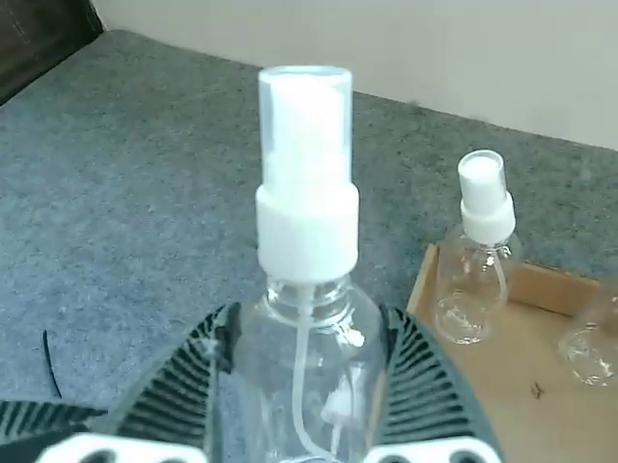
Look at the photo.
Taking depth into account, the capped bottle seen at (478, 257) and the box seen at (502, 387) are 9.8 centimetres apart.
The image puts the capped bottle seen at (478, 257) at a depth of 21.8 centimetres.
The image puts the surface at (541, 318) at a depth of 28.4 centimetres.
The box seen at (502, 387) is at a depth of 26.3 centimetres.
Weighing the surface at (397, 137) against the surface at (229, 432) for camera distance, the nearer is the surface at (229, 432).
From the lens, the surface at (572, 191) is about 34.0 centimetres away.
